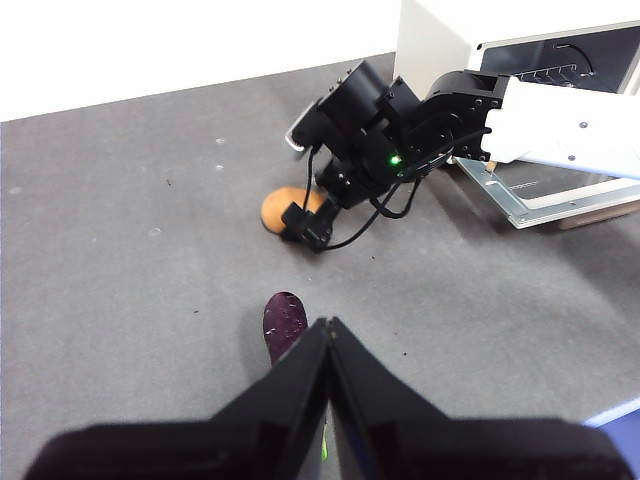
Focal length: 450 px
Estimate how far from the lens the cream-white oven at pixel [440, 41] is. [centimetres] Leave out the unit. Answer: 58.4
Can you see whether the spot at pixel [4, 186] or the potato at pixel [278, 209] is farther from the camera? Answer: spot at pixel [4, 186]
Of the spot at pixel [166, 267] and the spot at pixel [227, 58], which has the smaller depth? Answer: spot at pixel [166, 267]
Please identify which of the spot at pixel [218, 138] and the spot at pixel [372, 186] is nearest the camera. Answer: spot at pixel [372, 186]
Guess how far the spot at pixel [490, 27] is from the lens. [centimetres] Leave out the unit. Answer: 53.7
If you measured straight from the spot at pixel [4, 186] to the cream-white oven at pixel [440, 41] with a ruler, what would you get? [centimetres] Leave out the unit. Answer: 64.0
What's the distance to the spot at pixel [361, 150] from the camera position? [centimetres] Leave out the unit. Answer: 43.1
